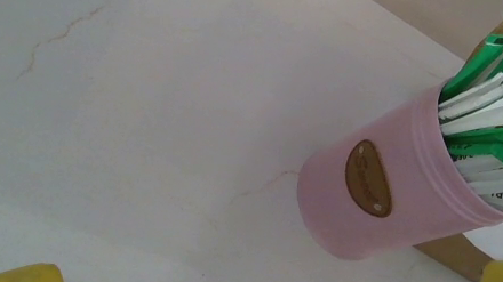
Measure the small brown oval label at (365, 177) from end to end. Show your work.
True size ~ 5.3 cm
Edges: (355, 147), (378, 216)
Apparent size = sqrt((378 - 355)**2 + (216 - 147)**2) = 73 px
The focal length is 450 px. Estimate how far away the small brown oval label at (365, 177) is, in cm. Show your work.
Distance = focal length * true size / apparent size = 450 * 5.3 / 73 = 32.7 cm
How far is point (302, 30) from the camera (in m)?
0.490
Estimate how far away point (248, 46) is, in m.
0.438
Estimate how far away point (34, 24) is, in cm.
33.4
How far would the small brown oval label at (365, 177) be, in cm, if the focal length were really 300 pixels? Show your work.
Distance = focal length * true size / apparent size = 300 * 5.3 / 73 = 21.8 cm
